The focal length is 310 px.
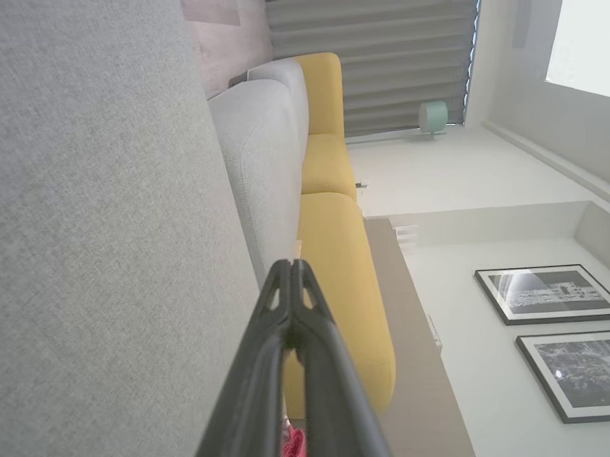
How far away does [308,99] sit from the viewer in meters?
2.77

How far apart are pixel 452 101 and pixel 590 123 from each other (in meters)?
1.55

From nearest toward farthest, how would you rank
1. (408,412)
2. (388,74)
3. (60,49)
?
(60,49)
(408,412)
(388,74)

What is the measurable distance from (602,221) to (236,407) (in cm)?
267.4

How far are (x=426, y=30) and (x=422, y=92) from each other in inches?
23.85

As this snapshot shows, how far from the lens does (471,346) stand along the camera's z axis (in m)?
1.51

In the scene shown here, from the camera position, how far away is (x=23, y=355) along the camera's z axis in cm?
11.8

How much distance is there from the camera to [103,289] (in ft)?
0.54

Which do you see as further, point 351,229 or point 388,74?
point 388,74

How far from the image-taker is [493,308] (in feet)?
5.61

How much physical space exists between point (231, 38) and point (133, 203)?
1981mm

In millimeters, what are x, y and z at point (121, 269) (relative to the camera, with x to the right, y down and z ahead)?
(-111, 25, 179)

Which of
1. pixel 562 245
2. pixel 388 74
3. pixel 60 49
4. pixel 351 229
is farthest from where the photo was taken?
pixel 388 74

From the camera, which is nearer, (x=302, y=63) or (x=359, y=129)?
(x=302, y=63)

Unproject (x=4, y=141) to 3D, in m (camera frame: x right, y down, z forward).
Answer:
(-0.123, -0.036, 0.118)

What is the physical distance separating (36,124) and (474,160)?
10.373ft

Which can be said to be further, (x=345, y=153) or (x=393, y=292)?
(x=345, y=153)

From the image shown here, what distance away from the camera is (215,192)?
34.6 centimetres

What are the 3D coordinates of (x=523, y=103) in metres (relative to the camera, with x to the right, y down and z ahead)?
(2.104, -1.209, 3.070)

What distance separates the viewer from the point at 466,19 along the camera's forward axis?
3.23 metres

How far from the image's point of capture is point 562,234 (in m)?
2.19

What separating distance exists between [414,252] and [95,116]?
2230mm

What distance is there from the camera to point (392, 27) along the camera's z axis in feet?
10.69
